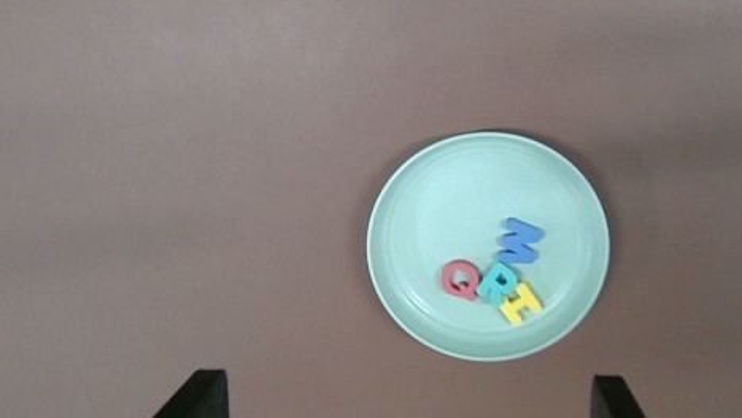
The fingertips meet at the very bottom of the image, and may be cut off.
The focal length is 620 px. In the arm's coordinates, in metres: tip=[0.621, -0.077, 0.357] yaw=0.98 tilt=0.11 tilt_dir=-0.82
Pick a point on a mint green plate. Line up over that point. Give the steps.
Mint green plate: pixel (442, 207)
Going straight down, the gripper lands at: (448, 165)
Error right in the image ≈ -0.006 m
Error up in the image ≈ -0.036 m
Image right, in the arm's axes = (cos(yaw), sin(yaw)) = (cos(0.98), sin(0.98)) = (0.557, 0.830)
Image up, in the arm's axes = (-sin(yaw), cos(yaw)) = (-0.830, 0.557)
Move = error right * image right + error up * image up = -0.006 * (0.557, 0.830) + (-0.036) * (-0.830, 0.557) = (0.027, -0.025) m
Target = tip + move = (0.621, -0.077) + (0.027, -0.025) = (0.648, -0.102) m
Length of the move = sqrt(0.027^2 + (-0.025)^2) = 0.037 m
Lined up before moving (within 0.02 m)? 0.037 >= 0.02, so no
